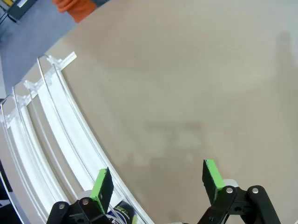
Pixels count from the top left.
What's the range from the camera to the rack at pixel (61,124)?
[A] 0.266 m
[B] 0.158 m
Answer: A
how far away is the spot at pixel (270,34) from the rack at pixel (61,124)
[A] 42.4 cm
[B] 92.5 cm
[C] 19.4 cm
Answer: A
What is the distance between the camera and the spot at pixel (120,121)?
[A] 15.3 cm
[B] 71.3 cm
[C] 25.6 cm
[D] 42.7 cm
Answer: C
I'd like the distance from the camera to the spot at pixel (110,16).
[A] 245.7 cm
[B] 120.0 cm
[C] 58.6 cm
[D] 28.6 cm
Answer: D
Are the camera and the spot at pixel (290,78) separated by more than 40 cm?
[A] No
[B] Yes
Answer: A
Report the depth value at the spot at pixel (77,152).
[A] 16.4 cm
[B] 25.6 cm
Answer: B
